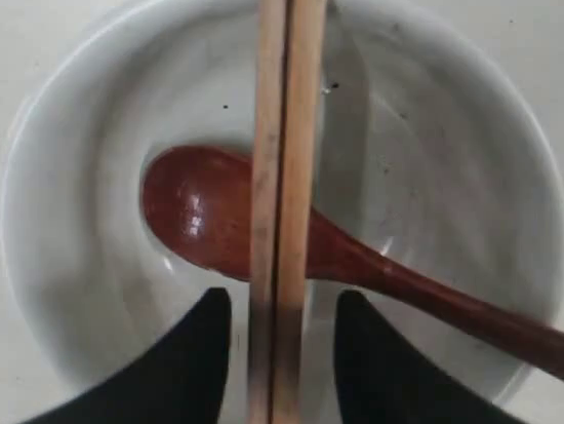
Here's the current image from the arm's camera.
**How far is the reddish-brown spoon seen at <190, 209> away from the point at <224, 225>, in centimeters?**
about 1.1 cm

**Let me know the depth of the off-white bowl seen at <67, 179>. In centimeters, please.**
about 13.2 cm

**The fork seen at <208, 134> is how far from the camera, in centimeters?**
No fork in view, so I can't say.

